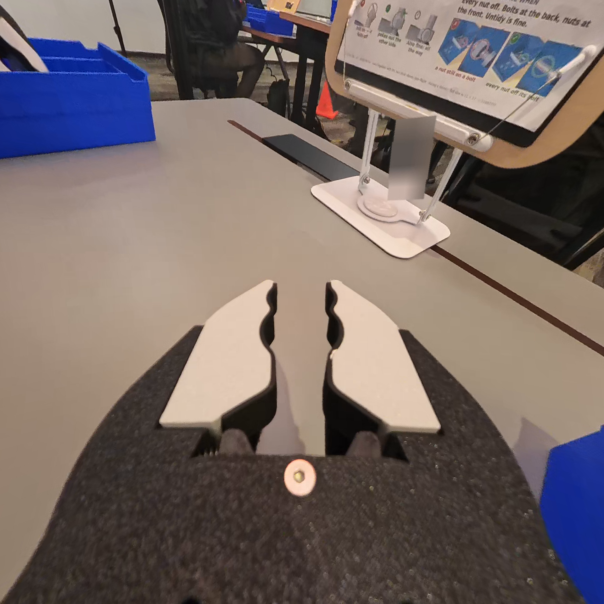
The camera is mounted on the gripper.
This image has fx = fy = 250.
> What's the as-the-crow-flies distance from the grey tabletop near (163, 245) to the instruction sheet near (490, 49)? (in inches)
Roughly 16 in
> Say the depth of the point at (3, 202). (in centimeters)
Roughly 32 cm
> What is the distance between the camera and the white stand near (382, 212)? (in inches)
Roughly 17 in
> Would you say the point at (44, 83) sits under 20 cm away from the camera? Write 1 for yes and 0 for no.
0
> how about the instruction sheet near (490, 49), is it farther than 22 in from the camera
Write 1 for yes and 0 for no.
0
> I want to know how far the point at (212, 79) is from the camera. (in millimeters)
Roughly 2043 mm
